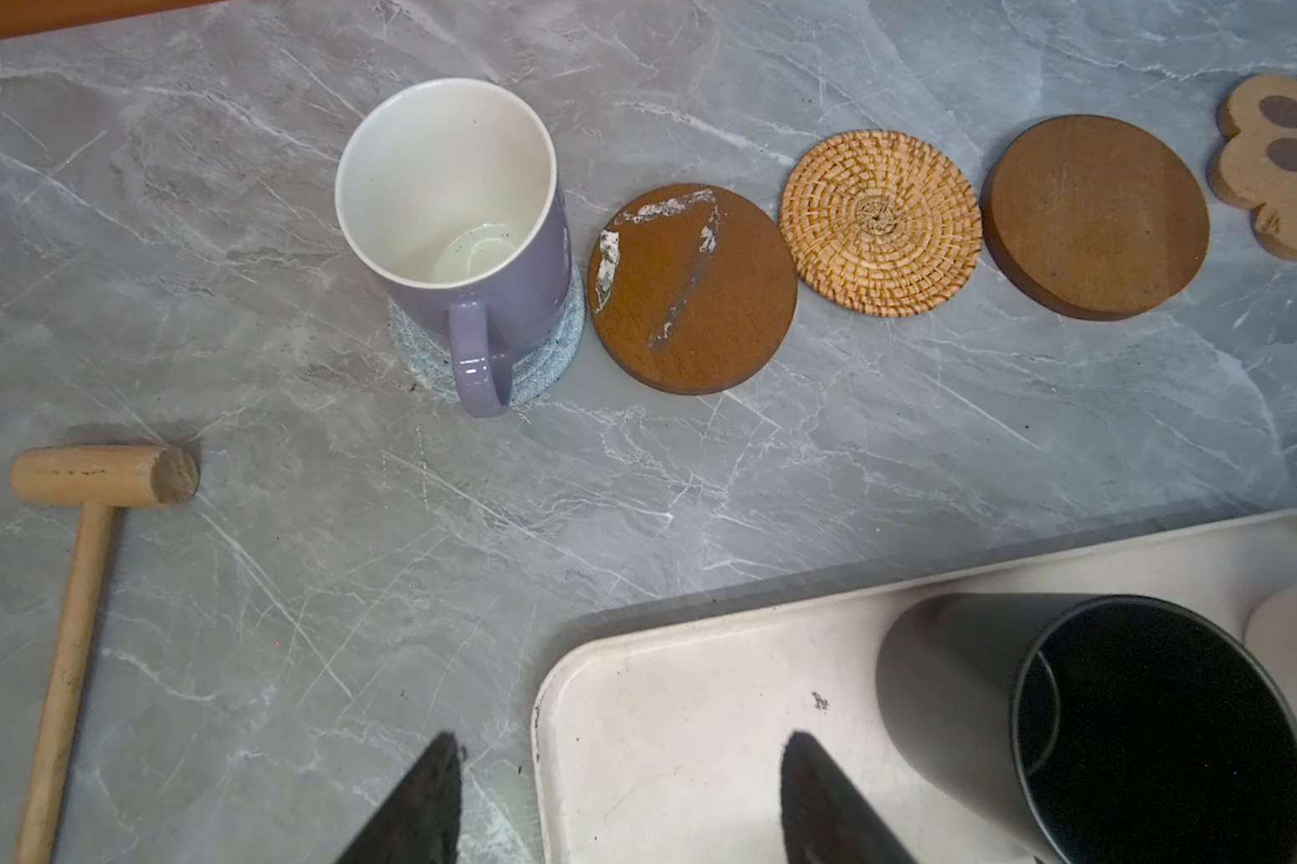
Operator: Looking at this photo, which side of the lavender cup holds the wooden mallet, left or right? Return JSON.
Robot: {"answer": "left"}
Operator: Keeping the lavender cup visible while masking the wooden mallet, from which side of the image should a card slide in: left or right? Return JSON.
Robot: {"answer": "left"}
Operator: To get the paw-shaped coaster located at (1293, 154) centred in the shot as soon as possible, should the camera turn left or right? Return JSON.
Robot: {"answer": "right"}
